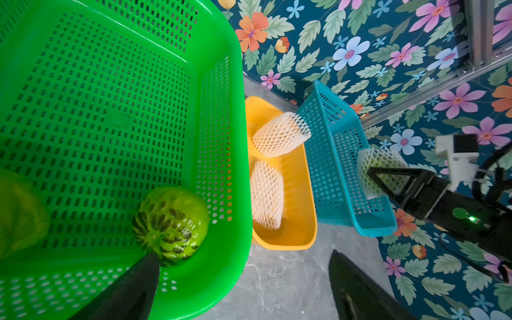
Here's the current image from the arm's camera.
**The bare green custard apple: still ahead of the fingertips after they advance 5 inches in the direction they face? Return a boolean.**
false

**Which way is the bare green custard apple from the gripper, left or right? Answer in a sentence.**
With respect to the fingers, the bare green custard apple is located on the left.

